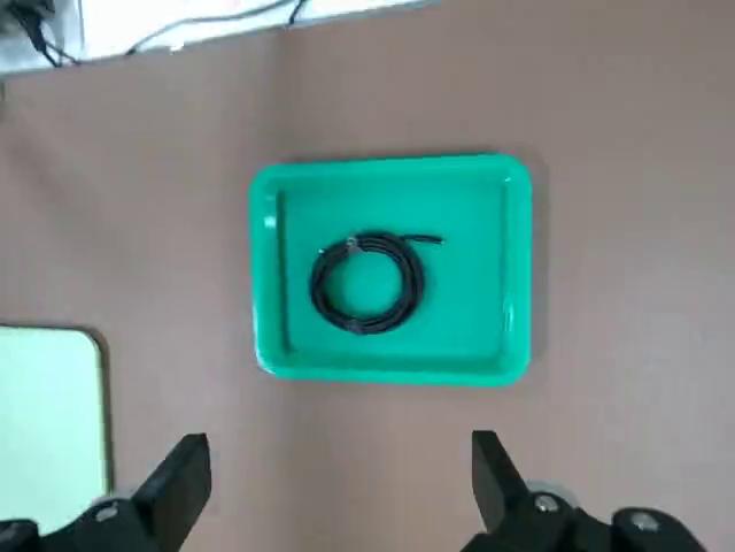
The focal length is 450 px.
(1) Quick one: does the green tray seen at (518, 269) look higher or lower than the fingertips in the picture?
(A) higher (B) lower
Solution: A
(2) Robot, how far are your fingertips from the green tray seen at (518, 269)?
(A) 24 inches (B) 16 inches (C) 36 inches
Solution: B
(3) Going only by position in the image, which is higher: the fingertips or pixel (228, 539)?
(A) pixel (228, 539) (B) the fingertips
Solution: B
